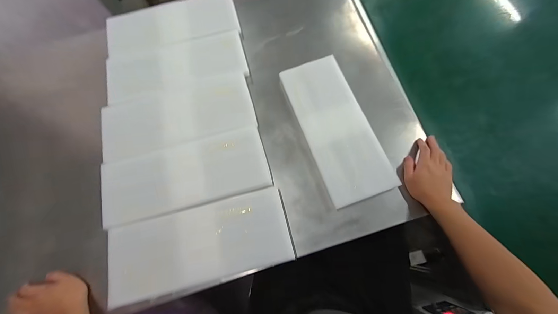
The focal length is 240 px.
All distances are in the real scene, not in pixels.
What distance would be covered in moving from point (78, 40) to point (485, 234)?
4.939 feet

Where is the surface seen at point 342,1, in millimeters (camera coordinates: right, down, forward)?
(206, -506, 765)

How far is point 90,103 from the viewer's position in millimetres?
694

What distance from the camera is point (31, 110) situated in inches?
27.70

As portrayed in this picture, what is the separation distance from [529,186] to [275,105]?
68.4 cm

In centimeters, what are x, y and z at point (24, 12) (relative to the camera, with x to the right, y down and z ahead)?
(-93.2, -52.9, 86.5)

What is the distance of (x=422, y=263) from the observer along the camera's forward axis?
0.822 meters

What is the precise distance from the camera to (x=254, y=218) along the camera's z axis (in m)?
0.532

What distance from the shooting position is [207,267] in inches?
19.91

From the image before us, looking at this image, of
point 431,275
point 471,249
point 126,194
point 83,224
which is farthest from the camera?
point 431,275

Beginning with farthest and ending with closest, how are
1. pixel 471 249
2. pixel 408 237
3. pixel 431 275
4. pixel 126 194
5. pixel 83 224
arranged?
pixel 408 237
pixel 431 275
pixel 83 224
pixel 126 194
pixel 471 249

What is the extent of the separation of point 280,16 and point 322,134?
437 mm

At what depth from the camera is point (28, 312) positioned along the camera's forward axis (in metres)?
0.460

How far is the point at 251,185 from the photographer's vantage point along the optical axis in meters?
0.556

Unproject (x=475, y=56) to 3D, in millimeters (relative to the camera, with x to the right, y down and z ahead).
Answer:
(578, -296, 693)

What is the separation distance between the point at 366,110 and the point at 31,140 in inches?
38.65

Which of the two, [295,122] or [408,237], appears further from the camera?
[408,237]

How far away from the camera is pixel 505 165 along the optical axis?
0.607 meters

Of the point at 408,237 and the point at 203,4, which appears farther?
the point at 408,237

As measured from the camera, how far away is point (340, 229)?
0.523 metres

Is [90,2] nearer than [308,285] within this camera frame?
No

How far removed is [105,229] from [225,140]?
326 millimetres

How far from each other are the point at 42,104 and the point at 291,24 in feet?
2.648
